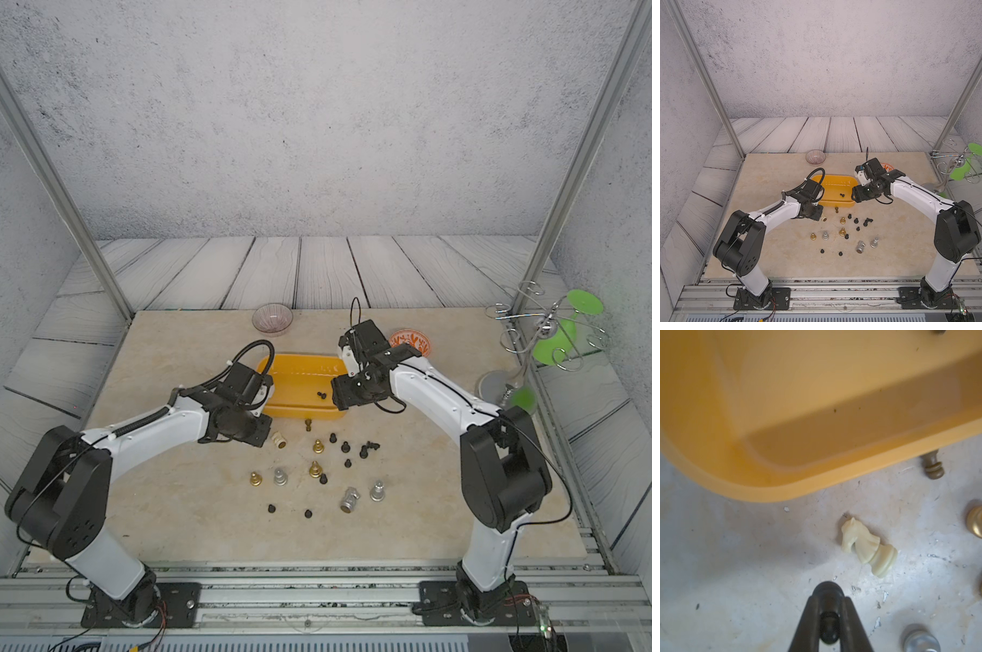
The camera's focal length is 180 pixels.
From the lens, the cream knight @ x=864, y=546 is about 4.9 in away.
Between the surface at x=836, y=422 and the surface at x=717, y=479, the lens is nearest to the surface at x=717, y=479.
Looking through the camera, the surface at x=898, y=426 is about 5.2 in away.
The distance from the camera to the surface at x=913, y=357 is 5.2 in.
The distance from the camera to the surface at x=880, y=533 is 5.4 in.
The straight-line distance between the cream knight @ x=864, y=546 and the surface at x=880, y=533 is 0.8 in.
